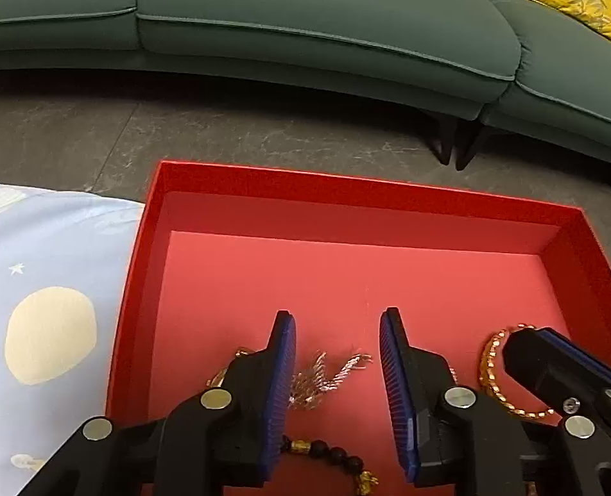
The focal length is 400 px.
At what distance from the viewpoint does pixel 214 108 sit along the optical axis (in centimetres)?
88.5

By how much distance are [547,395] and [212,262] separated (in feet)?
0.516

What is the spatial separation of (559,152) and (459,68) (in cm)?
72.2

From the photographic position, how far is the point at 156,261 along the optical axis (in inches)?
6.62

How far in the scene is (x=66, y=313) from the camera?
0.165 meters

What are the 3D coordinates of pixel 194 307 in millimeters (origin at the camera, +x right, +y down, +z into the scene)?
(-52, 28, 179)

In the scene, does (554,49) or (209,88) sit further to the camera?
(209,88)

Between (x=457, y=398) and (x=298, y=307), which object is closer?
(x=457, y=398)

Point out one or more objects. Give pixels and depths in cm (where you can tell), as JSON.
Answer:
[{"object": "green sofa", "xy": [274, 7], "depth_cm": 54.8}, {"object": "silver necklace", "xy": [320, 378]}, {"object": "red tray", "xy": [133, 308], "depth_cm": 13.3}, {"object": "gold bracelet", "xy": [495, 372]}]

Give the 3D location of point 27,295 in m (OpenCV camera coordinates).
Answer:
(-0.140, 0.025, 0.164)

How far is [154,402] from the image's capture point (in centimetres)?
15.0

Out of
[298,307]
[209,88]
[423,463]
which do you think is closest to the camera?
[423,463]

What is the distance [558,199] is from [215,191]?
3.480 feet

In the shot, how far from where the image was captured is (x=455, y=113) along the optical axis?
75.4 centimetres

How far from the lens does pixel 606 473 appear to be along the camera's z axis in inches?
1.94

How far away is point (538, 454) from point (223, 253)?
167 millimetres

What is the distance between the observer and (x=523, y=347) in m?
0.118

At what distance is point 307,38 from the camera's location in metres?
0.579
